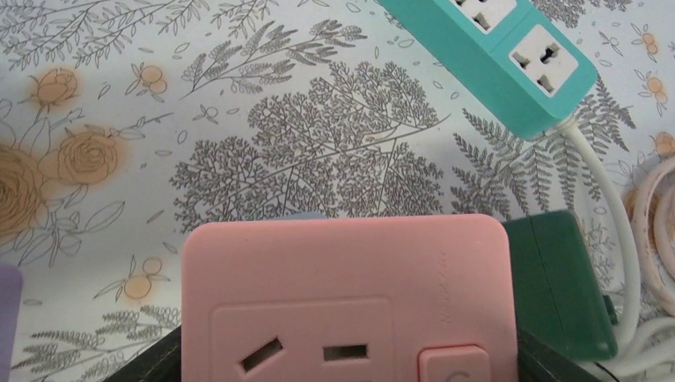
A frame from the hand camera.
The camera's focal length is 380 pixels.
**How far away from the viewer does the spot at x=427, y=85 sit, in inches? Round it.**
Close to 9 inches.

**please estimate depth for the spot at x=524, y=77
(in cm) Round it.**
Maybe 21 centimetres.

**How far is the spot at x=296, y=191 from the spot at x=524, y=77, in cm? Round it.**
My estimate is 14 centimetres.

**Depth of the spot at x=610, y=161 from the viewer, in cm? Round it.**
Approximately 24 centimetres.

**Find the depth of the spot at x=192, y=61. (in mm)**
Close to 204 millimetres.

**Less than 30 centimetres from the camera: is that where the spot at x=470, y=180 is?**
yep

